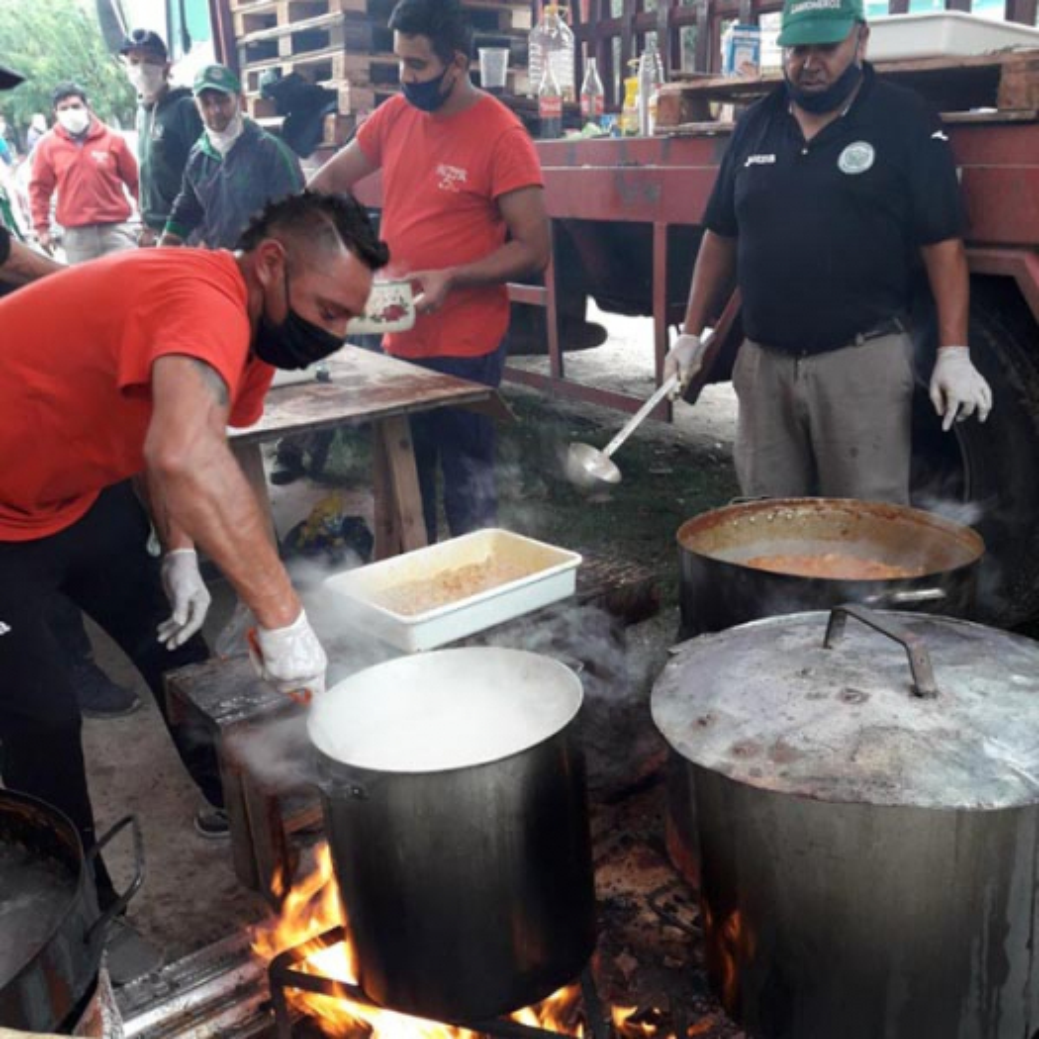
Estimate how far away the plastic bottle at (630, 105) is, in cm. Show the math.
Opposite edges: (629, 75), (629, 136)
Real size ≈ 35.5 cm
Size in pixels = 136 − 75 = 61 px
Focal length ≈ 990 px
Distance from the camera = focal length × real size / size in pixels = 990 × 35.5 / 61 = 576.1 cm
